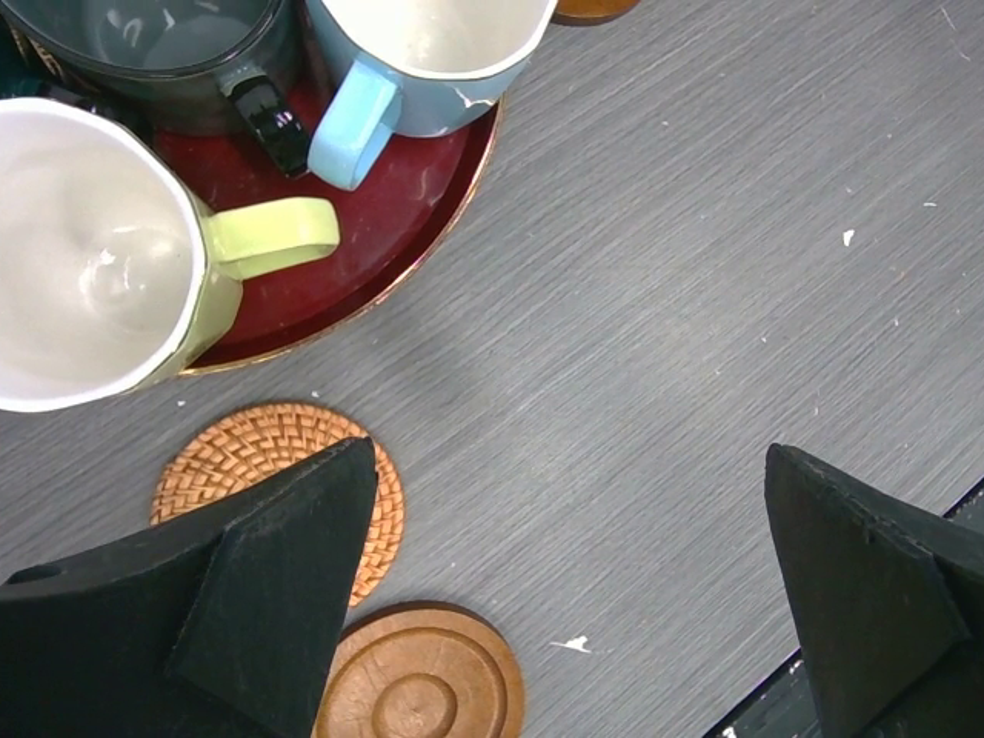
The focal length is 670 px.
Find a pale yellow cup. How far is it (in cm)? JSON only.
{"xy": [88, 268], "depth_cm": 26.3}
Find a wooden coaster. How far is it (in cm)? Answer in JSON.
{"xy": [423, 683], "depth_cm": 32.9}
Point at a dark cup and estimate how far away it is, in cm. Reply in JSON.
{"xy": [156, 42], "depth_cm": 27.6}
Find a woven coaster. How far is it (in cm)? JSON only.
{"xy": [269, 437], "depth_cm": 30.1}
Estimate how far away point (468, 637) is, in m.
0.333
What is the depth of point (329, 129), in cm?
20.7
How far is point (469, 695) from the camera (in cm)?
33.6
